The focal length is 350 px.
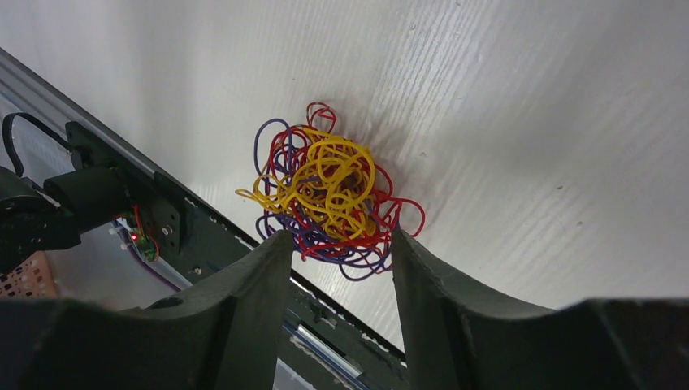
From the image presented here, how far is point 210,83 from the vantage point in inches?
10.53

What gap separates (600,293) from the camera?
7.02 inches

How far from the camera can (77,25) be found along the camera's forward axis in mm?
330

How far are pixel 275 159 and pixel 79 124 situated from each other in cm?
32.5

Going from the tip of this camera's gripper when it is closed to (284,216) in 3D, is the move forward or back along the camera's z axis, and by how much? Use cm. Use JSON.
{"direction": "forward", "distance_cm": 4.9}

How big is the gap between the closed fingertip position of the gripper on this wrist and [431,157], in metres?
0.081

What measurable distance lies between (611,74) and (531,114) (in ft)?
0.106

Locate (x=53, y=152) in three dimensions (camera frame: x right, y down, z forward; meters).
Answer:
(-0.393, -0.060, 0.472)

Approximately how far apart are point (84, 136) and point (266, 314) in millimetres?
407

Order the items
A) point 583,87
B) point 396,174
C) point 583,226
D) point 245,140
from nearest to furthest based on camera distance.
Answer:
1. point 583,87
2. point 583,226
3. point 396,174
4. point 245,140

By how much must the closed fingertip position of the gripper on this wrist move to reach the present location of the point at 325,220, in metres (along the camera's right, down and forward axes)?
(-0.008, -0.004, 0.038)

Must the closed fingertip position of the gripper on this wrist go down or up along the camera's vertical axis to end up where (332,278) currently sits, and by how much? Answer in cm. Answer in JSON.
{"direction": "down", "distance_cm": 4.9}

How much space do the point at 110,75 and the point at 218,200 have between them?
0.534 ft

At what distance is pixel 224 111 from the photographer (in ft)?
0.889

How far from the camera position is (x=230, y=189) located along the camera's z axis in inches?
12.02

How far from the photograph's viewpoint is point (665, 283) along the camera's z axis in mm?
162

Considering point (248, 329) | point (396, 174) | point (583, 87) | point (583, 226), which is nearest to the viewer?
point (248, 329)

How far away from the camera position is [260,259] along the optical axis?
0.350 ft

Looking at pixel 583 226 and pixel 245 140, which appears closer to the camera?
pixel 583 226

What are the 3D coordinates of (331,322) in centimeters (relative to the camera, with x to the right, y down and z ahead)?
(-1.0, 10.9, 30.3)

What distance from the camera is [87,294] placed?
0.656 m

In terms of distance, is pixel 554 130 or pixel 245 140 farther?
pixel 245 140

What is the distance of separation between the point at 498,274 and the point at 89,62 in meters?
0.409

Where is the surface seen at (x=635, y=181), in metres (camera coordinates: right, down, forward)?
(0.129, -0.006, 0.153)

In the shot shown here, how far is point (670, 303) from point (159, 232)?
0.419 meters

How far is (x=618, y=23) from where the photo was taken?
13.6cm

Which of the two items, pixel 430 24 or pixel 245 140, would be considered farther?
pixel 245 140
